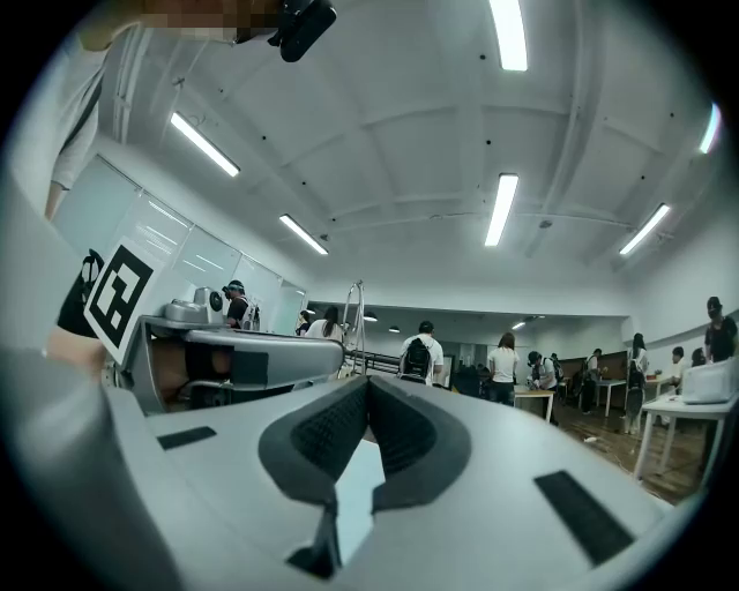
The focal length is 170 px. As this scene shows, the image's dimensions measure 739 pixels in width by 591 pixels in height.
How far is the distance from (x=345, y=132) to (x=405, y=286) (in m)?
3.093

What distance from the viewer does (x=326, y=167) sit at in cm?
260.3

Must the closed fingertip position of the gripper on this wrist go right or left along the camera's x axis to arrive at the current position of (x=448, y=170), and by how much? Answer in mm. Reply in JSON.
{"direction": "right", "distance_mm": 1230}

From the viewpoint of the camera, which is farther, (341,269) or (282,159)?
(341,269)

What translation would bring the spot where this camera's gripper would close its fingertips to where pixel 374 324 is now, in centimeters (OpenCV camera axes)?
(23.8, 104.4, 573.2)

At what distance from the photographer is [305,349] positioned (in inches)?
4.51

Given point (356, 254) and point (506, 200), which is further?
point (356, 254)

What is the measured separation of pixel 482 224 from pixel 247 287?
16.527ft

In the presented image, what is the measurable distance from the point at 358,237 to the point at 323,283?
1.675 m

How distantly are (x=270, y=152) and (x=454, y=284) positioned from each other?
4.260m

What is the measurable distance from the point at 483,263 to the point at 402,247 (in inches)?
74.68

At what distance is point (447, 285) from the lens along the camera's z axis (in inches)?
135.04

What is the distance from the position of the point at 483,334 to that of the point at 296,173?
280.72 inches

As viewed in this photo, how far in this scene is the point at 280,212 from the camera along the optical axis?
3.639 meters

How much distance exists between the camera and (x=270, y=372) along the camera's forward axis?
0.319ft

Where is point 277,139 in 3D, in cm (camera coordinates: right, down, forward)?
(-145.9, -249.1, 209.3)

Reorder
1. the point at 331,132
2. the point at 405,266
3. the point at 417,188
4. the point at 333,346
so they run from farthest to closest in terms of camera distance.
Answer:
the point at 405,266, the point at 417,188, the point at 331,132, the point at 333,346

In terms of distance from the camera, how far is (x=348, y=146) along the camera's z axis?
219.3 cm

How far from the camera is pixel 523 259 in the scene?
2.832m

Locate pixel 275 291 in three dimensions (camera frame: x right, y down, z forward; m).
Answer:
(-2.324, -0.028, 4.094)

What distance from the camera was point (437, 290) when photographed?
3499 millimetres

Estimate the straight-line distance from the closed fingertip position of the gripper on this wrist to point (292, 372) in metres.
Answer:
0.044

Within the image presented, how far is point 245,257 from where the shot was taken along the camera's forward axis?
11.024 feet

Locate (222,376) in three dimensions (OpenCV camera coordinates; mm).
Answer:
(-90, 52, 83)

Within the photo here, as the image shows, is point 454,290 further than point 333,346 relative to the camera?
Yes

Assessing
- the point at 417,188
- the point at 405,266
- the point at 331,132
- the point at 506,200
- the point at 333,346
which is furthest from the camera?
the point at 405,266

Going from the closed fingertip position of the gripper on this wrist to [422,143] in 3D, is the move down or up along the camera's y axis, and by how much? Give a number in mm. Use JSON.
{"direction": "up", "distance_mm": 2131}
